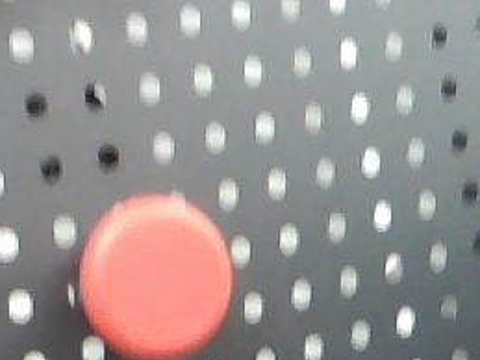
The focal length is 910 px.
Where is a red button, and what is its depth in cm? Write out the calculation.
Pixel: (156, 270)
Edges: (80, 279), (232, 279)
Size in pixels = 232 − 80 = 152 px
Real size ≈ 3.8 cm
Depth = focal length × real size / size in pixels = 910 × 3.8 / 152 = 22.8 cm
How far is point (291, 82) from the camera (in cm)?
25.2
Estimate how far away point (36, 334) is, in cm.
22.7
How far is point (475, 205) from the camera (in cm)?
27.4
